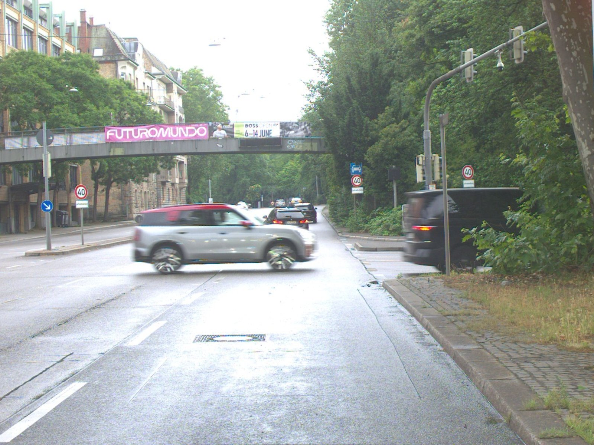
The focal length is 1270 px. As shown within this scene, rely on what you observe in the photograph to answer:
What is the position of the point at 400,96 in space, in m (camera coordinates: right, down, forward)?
(5.87, -7.09, 72.21)

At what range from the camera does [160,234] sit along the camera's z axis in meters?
30.0

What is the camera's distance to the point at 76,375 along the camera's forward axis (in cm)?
1170

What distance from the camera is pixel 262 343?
1410cm

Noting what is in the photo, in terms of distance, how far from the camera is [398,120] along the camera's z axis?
61.8m

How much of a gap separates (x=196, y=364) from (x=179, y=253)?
17638 millimetres

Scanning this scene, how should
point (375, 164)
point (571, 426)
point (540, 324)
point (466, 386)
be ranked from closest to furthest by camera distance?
point (571, 426) → point (466, 386) → point (540, 324) → point (375, 164)

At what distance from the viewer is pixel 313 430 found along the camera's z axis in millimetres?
8735

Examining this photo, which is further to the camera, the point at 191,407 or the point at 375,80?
the point at 375,80

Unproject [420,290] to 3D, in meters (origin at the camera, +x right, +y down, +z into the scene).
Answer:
(1.98, 1.09, 20.43)

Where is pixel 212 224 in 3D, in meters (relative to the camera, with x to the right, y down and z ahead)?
(-2.01, 0.05, 30.08)

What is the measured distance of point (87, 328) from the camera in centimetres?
1614

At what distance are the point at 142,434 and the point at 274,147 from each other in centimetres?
6659

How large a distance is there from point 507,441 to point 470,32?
2347 inches

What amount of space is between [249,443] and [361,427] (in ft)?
2.73

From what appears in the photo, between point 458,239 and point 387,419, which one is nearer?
point 387,419

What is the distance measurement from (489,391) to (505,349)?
2.18 m

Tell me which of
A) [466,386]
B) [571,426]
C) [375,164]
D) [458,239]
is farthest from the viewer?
[375,164]

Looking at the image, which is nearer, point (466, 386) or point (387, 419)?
point (387, 419)

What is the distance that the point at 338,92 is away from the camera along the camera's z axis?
70882 millimetres

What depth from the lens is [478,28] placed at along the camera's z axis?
6647 cm

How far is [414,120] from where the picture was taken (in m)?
60.5

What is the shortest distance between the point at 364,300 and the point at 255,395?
10.1 metres
